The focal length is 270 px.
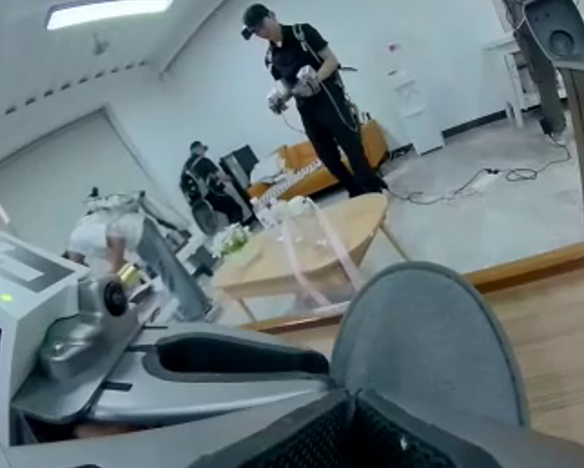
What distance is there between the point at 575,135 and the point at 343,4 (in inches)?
116.04

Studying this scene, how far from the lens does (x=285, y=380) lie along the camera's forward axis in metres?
0.115

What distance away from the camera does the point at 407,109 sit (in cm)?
242.3

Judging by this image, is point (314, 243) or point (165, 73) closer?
point (314, 243)

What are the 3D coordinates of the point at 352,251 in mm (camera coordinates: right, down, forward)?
(186, 52, 831)

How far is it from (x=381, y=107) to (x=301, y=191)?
1300 millimetres

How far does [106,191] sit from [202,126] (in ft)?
5.302

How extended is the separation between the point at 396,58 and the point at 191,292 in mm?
2699

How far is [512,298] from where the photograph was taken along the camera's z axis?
0.139 m

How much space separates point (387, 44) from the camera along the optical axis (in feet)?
7.305

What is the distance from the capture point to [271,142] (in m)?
3.688

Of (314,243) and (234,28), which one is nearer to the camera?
(314,243)

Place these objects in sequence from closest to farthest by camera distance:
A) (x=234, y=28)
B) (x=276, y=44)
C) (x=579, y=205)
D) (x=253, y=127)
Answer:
(x=579, y=205) → (x=276, y=44) → (x=234, y=28) → (x=253, y=127)

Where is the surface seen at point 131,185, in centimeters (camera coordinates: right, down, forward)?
(-209.5, -63.6, 347.6)

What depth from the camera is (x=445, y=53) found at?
2.163 meters

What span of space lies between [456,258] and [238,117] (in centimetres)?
340.4

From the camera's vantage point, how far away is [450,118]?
8.137 feet

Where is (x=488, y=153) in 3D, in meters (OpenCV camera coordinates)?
(1.488, -0.670, 1.757)

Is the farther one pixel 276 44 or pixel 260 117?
pixel 260 117

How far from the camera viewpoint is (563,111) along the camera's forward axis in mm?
1219

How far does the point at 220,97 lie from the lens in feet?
11.855

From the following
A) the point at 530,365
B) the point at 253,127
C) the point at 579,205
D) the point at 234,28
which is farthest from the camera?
the point at 253,127

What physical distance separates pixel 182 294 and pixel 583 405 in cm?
219.2
